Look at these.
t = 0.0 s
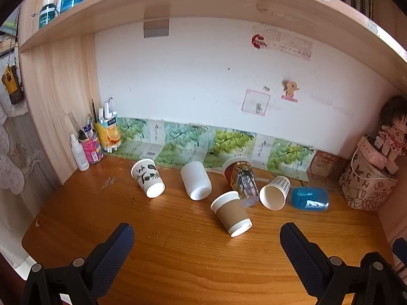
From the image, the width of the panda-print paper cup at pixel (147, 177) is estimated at 0.062 m.
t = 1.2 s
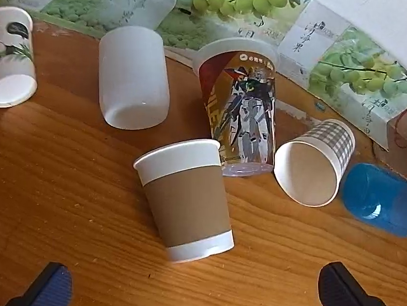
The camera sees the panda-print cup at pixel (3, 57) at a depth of 0.212 m.
